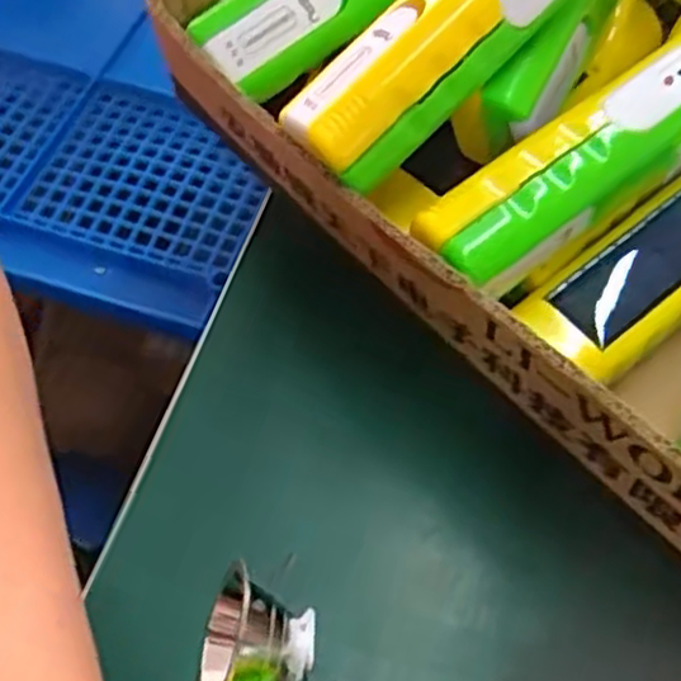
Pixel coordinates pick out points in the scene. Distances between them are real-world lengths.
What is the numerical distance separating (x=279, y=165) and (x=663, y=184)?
5.89 inches

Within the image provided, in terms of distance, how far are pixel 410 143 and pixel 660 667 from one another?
0.609 feet

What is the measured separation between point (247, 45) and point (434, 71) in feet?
0.275

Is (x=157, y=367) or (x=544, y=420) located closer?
(x=544, y=420)

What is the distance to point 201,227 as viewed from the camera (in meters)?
0.614

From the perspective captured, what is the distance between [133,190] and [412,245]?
39.5cm

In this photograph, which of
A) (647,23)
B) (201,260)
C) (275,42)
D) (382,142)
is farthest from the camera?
(201,260)

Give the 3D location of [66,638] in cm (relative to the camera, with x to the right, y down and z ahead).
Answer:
(-7.4, 8.0, 25.0)

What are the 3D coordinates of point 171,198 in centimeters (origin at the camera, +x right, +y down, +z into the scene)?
(-11.9, -10.1, 62.6)

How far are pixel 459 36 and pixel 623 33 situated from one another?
0.125 meters

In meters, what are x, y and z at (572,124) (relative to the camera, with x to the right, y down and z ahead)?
(0.081, -0.075, 0.304)

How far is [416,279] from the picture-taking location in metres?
0.301

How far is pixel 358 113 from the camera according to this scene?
11.34 inches

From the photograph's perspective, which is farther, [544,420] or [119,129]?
[119,129]

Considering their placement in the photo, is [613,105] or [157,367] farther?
[157,367]

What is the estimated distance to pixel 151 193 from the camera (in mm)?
628

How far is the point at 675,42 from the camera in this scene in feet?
1.031

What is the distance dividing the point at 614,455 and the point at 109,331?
63.5 cm

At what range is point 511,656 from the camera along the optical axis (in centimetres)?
29.4

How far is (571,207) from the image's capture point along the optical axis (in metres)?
0.294

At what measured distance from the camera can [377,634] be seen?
302 millimetres

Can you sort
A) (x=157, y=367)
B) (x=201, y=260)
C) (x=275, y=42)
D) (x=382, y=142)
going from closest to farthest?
(x=382, y=142)
(x=275, y=42)
(x=201, y=260)
(x=157, y=367)

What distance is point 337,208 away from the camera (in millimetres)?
313
